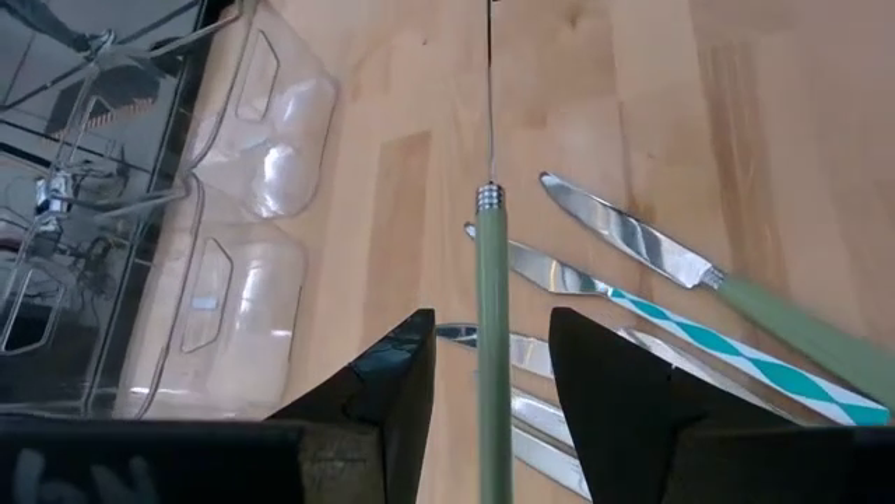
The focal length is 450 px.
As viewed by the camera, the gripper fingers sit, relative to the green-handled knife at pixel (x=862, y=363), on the left.
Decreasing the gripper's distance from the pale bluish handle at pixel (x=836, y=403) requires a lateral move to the right.
